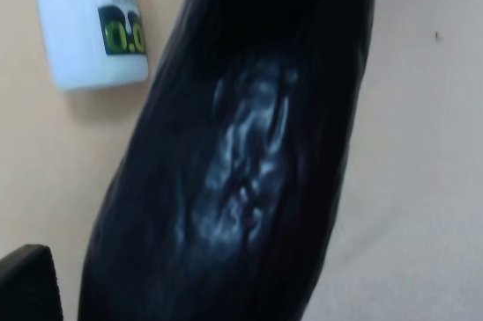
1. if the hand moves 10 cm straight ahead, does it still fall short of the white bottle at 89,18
Yes.
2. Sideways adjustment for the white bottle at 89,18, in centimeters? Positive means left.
9.3
